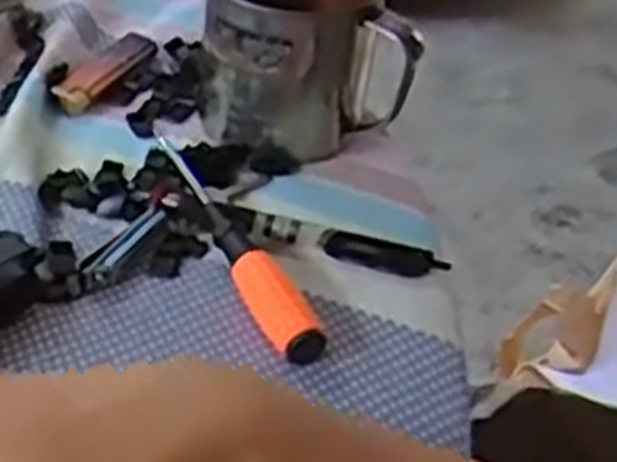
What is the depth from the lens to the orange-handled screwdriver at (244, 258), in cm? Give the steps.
Opposite edges: (154, 134), (321, 357)
Actual size parallel to the image plane: about 12.7 cm
Size in the image = sqrt((321 - 154)^2 + (357 - 134)^2) = 279 px
Focal length: about 1090 px
Distance from the camera = focal length * actual size / size in the image = 1090 * 12.7 / 279 = 49.6 cm
